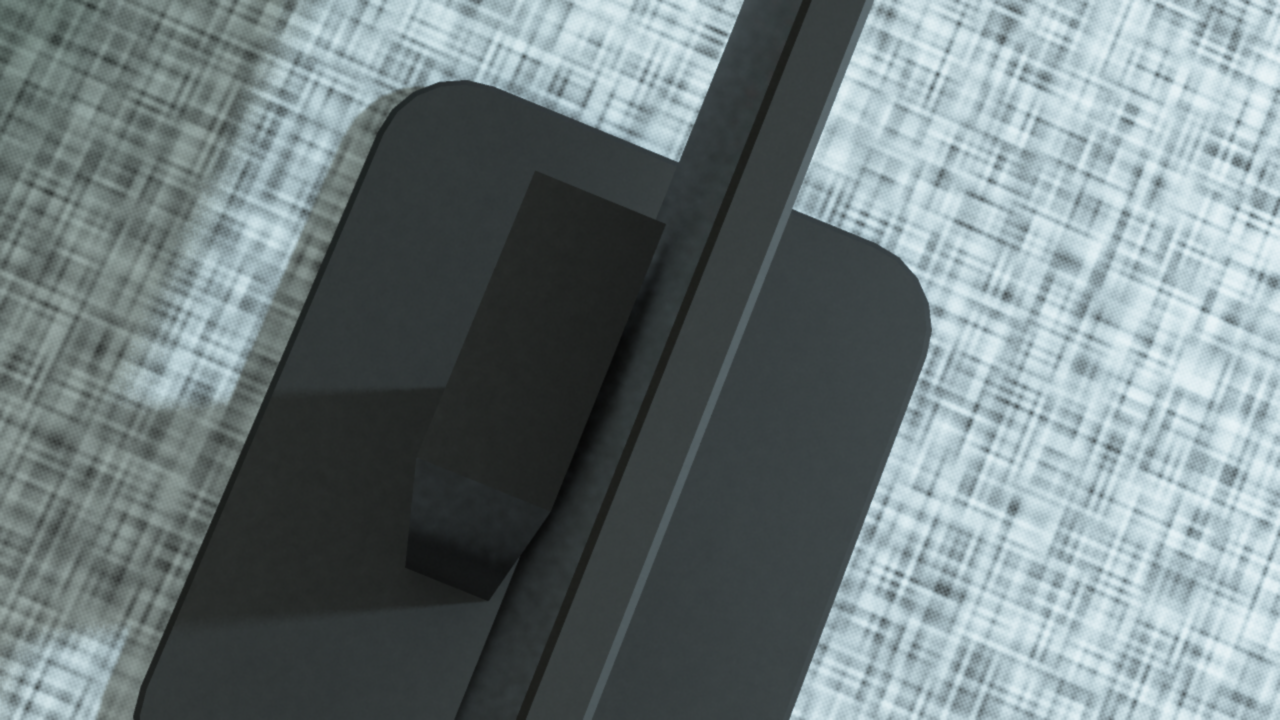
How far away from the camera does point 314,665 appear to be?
69.6 centimetres

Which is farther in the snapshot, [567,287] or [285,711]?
[285,711]

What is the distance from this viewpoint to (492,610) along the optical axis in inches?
27.70

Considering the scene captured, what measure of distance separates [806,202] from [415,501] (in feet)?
0.845

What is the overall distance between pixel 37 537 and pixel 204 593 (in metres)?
0.051

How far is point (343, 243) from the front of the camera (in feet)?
2.346

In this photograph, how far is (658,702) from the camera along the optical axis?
2.310 ft

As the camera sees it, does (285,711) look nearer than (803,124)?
No

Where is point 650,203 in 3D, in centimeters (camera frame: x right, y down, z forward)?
(0.3, -4.5, 72.6)

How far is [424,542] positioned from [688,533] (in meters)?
0.131

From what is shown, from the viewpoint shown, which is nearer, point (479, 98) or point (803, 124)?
point (803, 124)

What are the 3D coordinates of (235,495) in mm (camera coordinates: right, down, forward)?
(-112, 38, 701)

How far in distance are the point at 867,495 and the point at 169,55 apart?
236 mm

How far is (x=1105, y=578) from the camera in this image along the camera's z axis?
732mm

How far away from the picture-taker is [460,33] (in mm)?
738

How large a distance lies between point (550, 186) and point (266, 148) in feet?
0.972

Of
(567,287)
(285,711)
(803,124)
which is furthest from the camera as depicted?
(285,711)

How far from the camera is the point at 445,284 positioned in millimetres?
716

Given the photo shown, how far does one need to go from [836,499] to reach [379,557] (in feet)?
0.426

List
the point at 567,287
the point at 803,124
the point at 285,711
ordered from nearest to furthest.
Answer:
1. the point at 803,124
2. the point at 567,287
3. the point at 285,711

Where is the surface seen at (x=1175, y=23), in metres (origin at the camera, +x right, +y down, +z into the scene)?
(0.161, -0.101, 0.760)

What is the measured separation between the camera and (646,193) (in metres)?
0.726

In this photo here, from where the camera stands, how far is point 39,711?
2.287 feet
